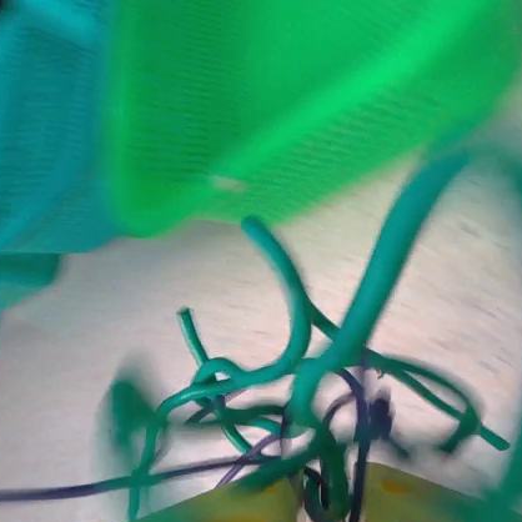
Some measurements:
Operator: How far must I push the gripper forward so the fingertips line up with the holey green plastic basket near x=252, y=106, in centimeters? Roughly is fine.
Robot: Close to 33 centimeters.
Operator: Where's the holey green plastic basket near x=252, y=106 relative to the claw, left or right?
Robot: left
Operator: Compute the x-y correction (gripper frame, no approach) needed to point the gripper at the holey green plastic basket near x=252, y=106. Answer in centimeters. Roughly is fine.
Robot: It's 6 centimeters to the left and 4 centimeters up.
